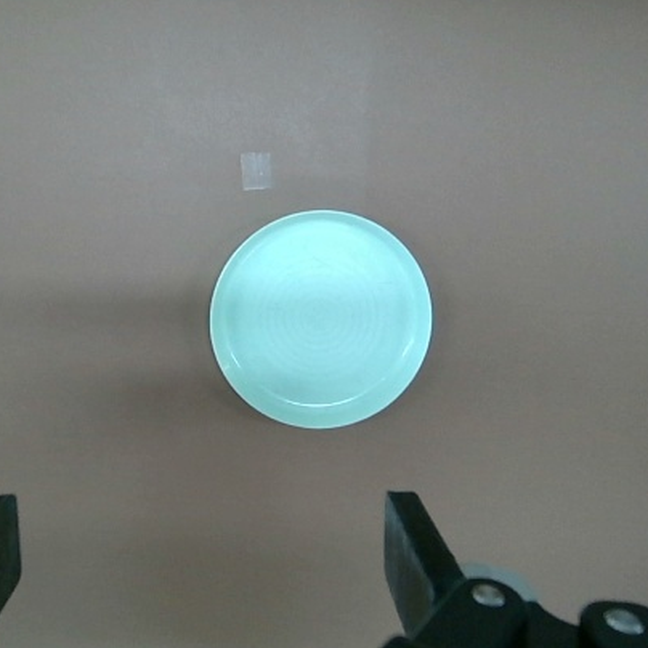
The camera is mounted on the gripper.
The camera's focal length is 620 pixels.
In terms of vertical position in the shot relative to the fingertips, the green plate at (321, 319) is further up.
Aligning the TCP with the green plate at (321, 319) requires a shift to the right.
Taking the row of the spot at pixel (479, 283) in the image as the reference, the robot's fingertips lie below it.
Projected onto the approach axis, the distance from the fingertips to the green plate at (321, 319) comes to 0.365 m.
